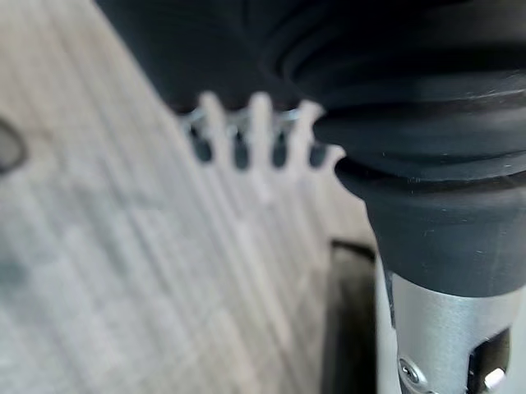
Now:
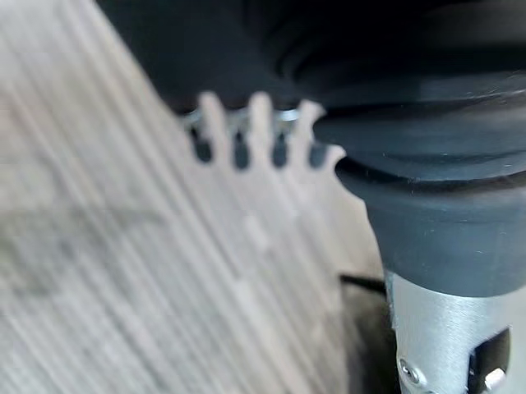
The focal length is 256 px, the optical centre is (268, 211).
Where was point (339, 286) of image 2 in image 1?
[329, 248]
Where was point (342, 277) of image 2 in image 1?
[333, 242]
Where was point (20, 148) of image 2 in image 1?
[69, 70]
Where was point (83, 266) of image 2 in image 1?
[113, 179]
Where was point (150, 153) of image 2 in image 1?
hidden
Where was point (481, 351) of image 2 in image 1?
on the gripper
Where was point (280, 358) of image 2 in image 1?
[268, 295]
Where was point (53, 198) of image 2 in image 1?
[94, 118]
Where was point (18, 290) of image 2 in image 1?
[61, 186]
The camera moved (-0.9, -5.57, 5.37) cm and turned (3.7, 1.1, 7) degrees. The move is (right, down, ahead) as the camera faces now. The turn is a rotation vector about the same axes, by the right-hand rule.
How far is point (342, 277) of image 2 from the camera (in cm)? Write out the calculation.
In image 1: (333, 242)
Lens distortion: small
With the camera's turn undone = (333, 242) rotated by (-3.7, -1.1, -7) degrees = (333, 251)
Parallax in y = 251 - 277 = -26 px
Pixels from centre = 251 - 211 = 40 px
Depth = (focal length * move down - pixels from centre * move ahead) / parallax = (256 * (-5.57) - 40 * 5.37) / (-26) = (-1425.92 - 214.8) / (-26) = -1640.72 / (-26) = 63.1 cm
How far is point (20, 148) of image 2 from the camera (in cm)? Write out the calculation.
In image 1: (69, 70)
Lens distortion: small
With the camera's turn undone = (69, 70) rotated by (-3.7, -1.1, -7) degrees = (53, 114)
Parallax in y = 114 - 148 = -34 px
Pixels from centre = 114 - 211 = -97 px
Depth = (focal length * move down - pixels from centre * move ahead) / parallax = (256 * (-5.57) - (-97) * 5.37) / (-34) = (-1425.92 - (-520.89)) / (-34) = -905.03 / (-34) = 26.6 cm
